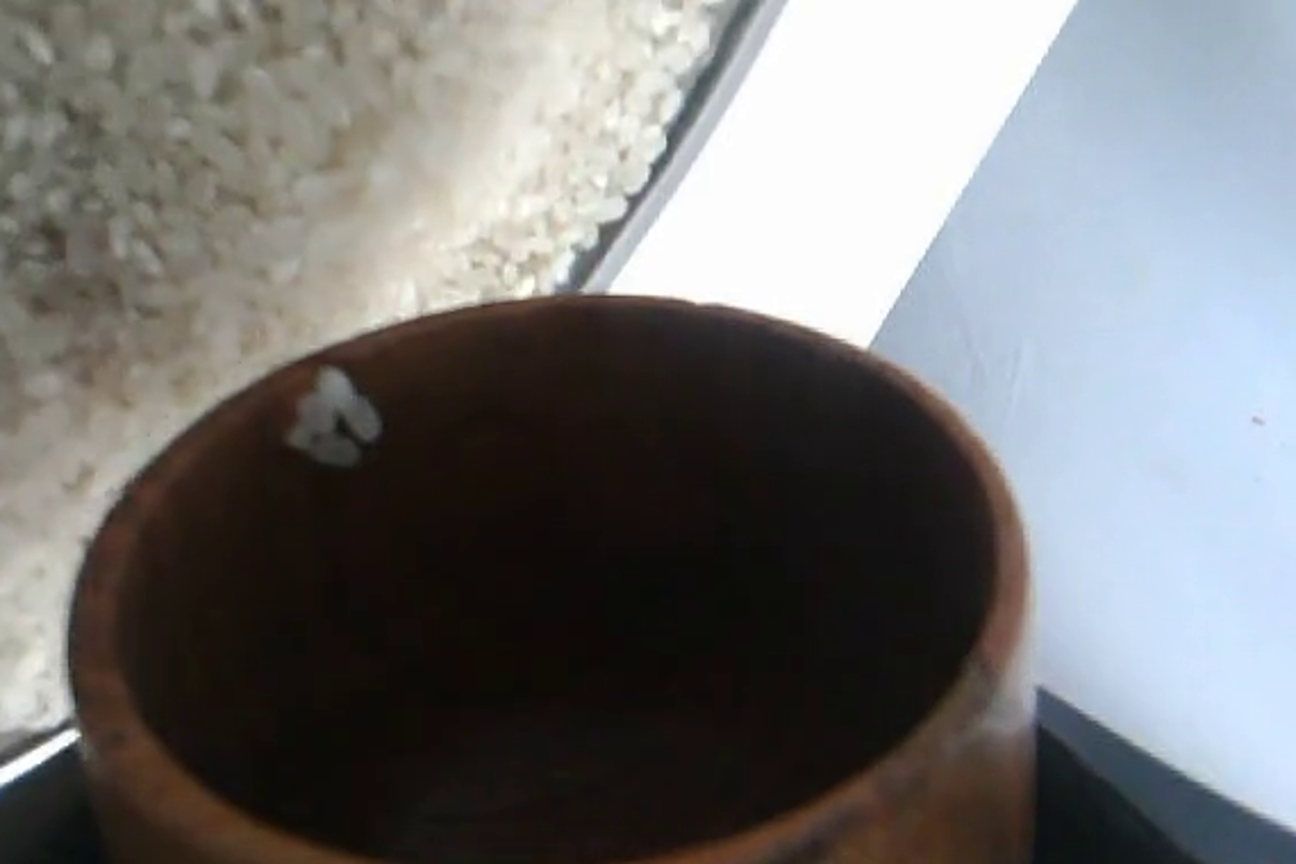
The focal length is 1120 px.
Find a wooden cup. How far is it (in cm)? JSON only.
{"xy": [571, 744], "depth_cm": 12.4}
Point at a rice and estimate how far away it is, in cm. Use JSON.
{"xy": [117, 205], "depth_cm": 10.6}
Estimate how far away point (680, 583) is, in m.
0.120
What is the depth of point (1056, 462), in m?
0.623
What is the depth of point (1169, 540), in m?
0.606
